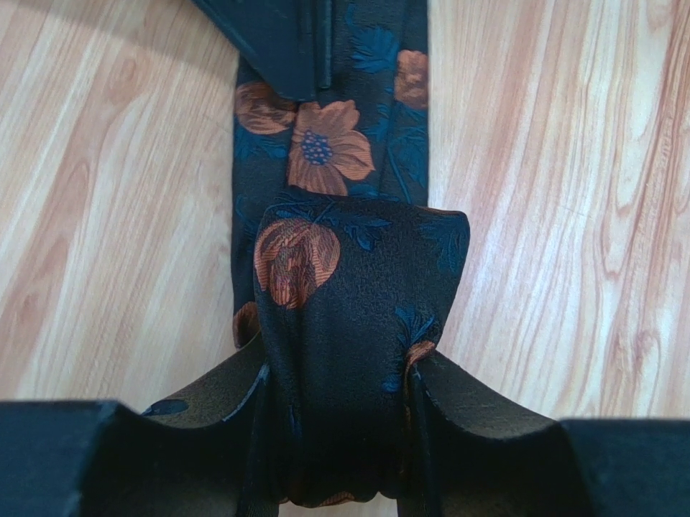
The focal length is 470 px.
1. I wonder if the surface at (437, 136) is further away from the camera than the surface at (273, 240).
Yep
2. How far away does the surface at (509, 361) sit from the point where this was shot (cm)?
16.0
3. The surface at (535, 253) is how far from the camera (cm)?
16.7
